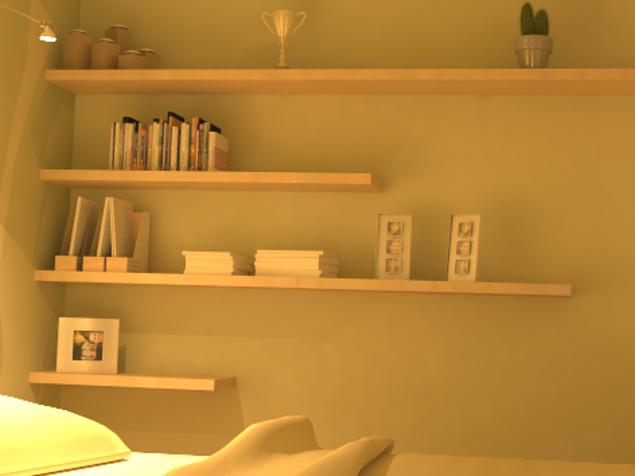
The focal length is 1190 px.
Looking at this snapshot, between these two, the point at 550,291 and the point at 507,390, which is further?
the point at 507,390

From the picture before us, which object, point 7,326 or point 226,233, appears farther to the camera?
point 226,233

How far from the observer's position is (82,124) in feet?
16.7

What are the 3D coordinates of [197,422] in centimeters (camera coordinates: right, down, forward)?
(-49, 75, 488)

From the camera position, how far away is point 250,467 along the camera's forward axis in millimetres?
3051

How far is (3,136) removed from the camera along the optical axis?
4474 mm

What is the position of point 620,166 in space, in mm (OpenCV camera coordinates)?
(1185, -281, 4608)

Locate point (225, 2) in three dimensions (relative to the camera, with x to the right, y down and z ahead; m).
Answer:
(-0.38, -0.98, 4.99)

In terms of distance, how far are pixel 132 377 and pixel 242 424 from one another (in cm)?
51

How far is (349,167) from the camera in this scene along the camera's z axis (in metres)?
4.83

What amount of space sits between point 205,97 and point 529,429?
1.89 m

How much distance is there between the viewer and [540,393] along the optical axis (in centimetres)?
460

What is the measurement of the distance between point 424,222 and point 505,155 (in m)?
0.42

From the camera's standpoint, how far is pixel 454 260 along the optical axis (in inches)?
179

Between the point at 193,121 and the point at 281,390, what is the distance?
44.6 inches

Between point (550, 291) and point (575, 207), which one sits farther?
point (575, 207)

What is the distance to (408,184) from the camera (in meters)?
4.77

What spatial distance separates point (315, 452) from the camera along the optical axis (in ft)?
11.6

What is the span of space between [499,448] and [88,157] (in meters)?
2.08

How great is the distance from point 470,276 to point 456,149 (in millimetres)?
566

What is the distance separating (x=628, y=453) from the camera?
4518 millimetres
